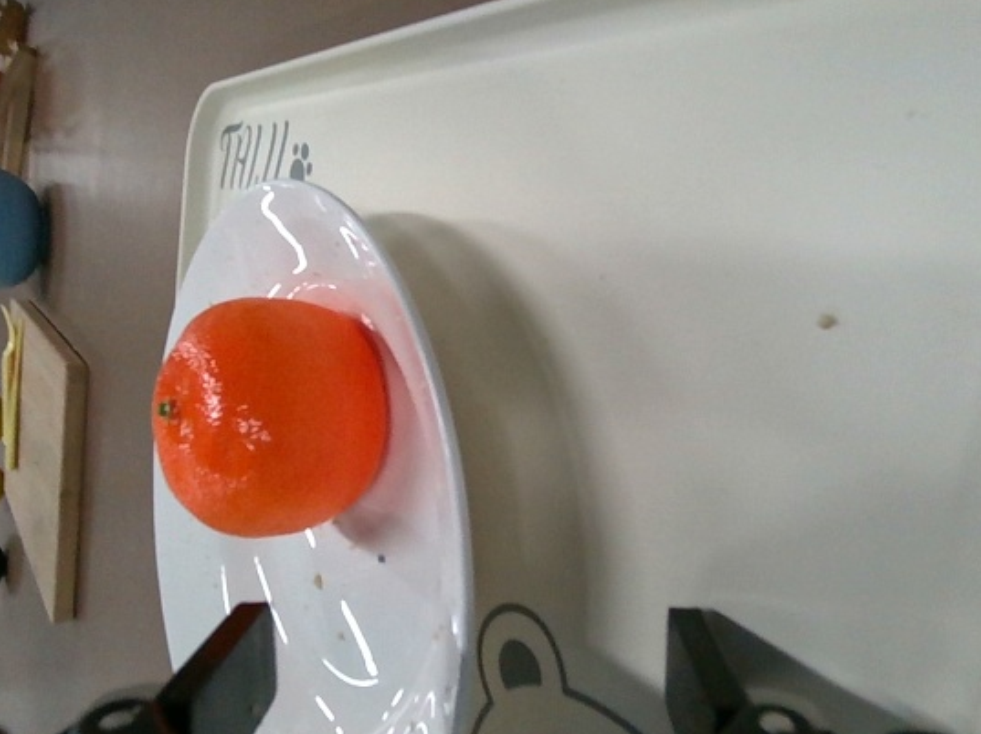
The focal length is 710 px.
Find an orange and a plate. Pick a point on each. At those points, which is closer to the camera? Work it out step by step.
Orange: pixel (269, 393), depth ≈ 18.5 cm
Plate: pixel (366, 590), depth ≈ 22.7 cm
Depths: 18.5 < 22.7
Closer to the camera: orange
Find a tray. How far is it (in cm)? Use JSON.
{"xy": [731, 210], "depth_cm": 13.6}
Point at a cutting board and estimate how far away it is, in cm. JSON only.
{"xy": [46, 477], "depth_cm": 62.7}
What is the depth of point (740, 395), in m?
0.13
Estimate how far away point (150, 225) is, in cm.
43.8
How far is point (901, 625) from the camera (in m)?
0.11
